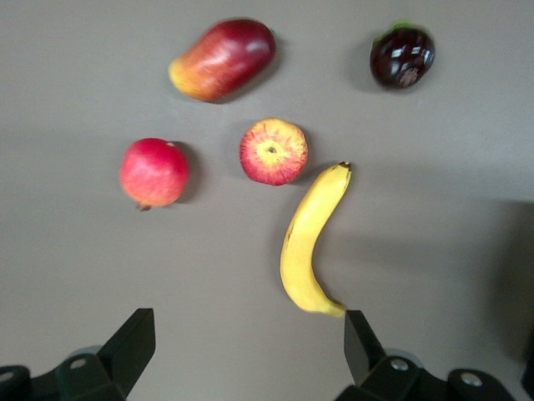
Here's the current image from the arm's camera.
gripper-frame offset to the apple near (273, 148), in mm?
right by 14 mm; up by 104 mm; forward by 176 mm
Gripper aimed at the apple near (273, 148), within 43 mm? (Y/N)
N
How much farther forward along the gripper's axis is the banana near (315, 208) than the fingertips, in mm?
203 mm
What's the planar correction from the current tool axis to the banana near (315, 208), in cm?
right by 6.2 cm; up by 4.0 cm
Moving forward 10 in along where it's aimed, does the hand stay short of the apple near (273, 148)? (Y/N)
N
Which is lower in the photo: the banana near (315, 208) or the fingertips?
the fingertips
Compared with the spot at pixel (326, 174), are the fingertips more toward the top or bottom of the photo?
bottom
